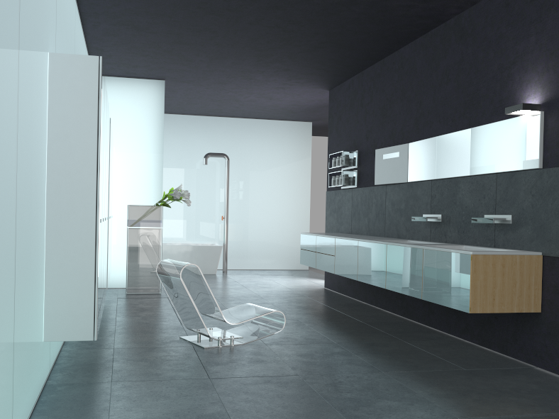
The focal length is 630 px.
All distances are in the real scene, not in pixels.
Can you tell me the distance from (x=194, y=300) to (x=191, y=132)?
9.00 metres

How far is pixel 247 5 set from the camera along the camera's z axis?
288 inches

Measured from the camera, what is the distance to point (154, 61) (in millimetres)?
10050

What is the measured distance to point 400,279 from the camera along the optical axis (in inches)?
279

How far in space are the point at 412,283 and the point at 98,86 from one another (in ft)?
12.7

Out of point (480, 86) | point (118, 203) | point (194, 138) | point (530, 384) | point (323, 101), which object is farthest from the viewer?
point (194, 138)

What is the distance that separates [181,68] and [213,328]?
516cm

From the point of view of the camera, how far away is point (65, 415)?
4132 millimetres

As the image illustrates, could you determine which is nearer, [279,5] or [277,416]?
[277,416]

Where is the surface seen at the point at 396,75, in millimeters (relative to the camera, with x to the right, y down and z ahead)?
(1688, -1928, 9139)

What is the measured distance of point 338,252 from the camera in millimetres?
9133

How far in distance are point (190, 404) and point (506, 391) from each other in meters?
2.53

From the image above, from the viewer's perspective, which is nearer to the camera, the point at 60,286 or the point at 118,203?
the point at 60,286

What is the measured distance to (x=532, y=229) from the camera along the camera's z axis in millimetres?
6006

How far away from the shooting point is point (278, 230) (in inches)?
624

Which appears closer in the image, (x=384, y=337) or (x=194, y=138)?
(x=384, y=337)

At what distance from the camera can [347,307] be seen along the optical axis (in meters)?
9.56

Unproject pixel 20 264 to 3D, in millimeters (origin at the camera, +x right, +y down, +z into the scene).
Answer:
(-1519, 325, 3659)

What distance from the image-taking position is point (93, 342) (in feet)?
21.4

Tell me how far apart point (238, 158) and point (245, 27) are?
7555 millimetres

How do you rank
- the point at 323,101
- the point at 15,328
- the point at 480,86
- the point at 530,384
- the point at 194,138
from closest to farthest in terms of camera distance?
1. the point at 15,328
2. the point at 530,384
3. the point at 480,86
4. the point at 323,101
5. the point at 194,138

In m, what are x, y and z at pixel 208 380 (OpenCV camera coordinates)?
(-0.59, 1.41, 5.13)

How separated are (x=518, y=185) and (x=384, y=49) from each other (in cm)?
362
